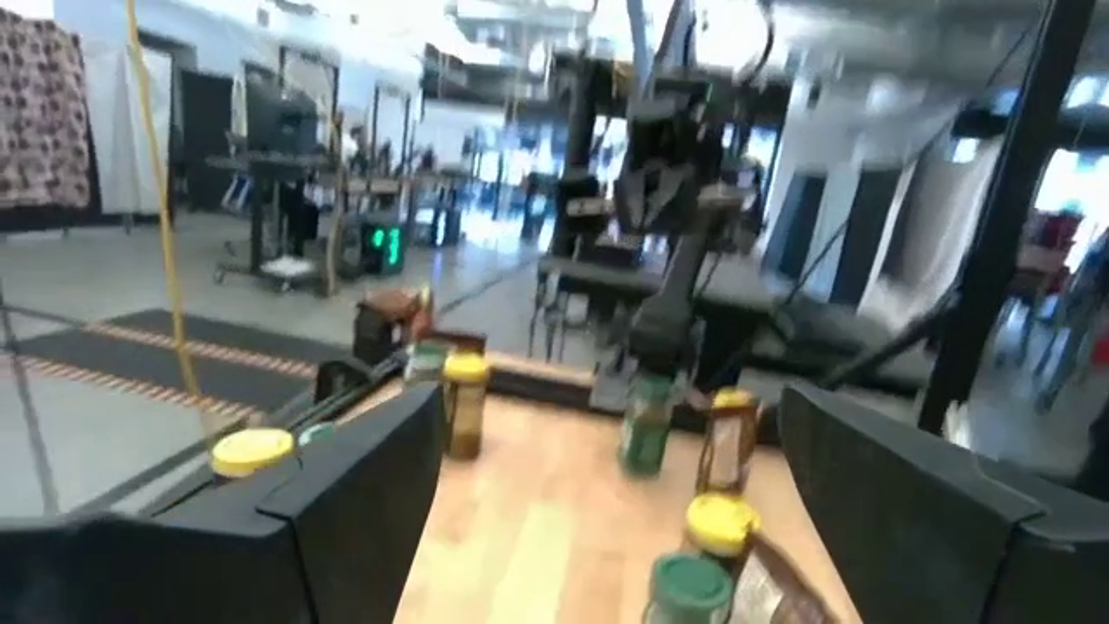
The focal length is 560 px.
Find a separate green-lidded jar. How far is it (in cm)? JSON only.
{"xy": [645, 432], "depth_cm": 60.9}
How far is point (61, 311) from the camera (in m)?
3.074
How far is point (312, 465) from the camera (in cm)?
7.2
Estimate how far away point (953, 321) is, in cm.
67.6
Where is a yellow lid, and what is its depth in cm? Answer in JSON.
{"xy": [248, 449], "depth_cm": 36.8}
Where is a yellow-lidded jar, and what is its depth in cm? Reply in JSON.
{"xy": [463, 366], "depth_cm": 58.8}
